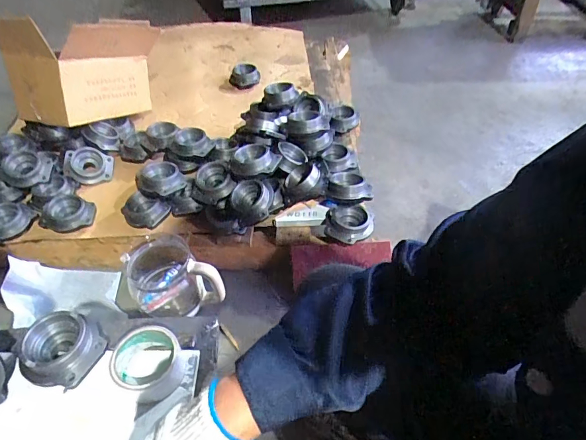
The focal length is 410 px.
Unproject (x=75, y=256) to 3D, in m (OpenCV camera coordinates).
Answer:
(-0.563, 0.094, 1.032)

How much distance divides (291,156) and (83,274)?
56.3 cm

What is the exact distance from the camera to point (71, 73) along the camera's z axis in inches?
39.98

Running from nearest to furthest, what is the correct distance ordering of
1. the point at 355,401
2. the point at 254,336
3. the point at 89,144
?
the point at 355,401 < the point at 254,336 < the point at 89,144

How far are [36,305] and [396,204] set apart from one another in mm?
999

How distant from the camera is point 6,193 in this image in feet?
3.449

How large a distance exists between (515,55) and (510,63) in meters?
0.043

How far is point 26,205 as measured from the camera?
1008 millimetres

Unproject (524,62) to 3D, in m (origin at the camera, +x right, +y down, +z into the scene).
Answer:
(0.950, -0.648, 1.725)

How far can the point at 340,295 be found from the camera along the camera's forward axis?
36.4cm

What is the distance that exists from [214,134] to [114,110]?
0.321 metres

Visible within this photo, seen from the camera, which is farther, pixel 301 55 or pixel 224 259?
pixel 301 55

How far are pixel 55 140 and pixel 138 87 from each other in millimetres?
294

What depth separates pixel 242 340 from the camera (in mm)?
909

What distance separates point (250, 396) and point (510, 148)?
4.926 feet

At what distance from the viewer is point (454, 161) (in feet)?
4.678

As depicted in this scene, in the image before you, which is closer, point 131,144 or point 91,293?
point 91,293

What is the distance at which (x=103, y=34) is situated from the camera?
1051 millimetres

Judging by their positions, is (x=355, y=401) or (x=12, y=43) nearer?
(x=355, y=401)

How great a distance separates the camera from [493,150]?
1491 millimetres

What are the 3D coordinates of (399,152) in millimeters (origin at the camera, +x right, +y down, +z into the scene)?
(354, -224, 1376)

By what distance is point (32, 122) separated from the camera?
3.799ft

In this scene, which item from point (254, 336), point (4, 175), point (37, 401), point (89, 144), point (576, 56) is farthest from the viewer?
point (576, 56)
